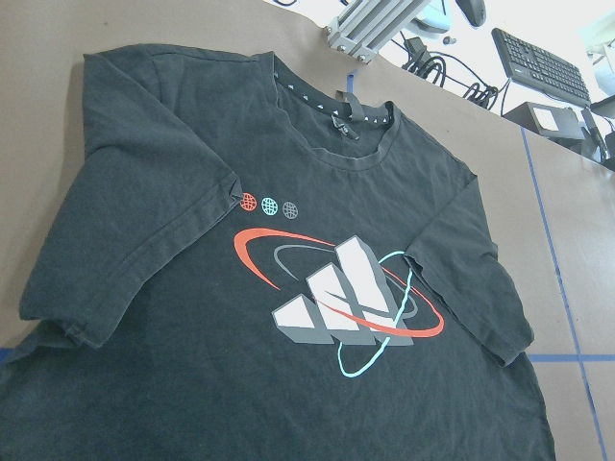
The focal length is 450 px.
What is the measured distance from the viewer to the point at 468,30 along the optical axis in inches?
41.50

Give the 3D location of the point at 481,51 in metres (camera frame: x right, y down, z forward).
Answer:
(0.412, -0.431, 1.057)

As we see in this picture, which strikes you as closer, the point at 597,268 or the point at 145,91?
the point at 145,91

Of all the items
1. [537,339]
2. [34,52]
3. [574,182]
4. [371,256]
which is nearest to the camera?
[34,52]

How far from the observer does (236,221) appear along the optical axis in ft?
1.31

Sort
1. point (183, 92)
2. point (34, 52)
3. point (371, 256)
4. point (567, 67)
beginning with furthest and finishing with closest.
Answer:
point (567, 67), point (371, 256), point (183, 92), point (34, 52)

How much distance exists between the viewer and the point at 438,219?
55.9 centimetres

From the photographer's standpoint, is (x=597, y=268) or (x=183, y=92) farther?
(x=597, y=268)

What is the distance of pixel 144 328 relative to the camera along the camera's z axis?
0.33 meters

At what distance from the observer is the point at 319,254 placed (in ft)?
1.45

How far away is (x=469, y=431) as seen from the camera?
0.47m

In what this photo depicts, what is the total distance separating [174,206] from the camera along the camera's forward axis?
36.6cm

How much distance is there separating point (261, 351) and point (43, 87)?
270 mm

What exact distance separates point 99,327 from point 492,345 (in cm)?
43.3

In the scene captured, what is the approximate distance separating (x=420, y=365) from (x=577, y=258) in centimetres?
44.2

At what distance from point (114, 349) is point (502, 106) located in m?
0.95

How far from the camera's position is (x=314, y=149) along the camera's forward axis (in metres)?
0.48

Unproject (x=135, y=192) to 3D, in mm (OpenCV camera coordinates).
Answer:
(-134, -31, 347)

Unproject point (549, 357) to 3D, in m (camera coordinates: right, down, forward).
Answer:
(0.327, 0.169, 0.605)

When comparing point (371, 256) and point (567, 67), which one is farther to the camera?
point (567, 67)

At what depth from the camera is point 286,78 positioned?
0.49 m

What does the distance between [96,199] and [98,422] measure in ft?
0.50

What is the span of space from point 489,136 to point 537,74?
608 millimetres
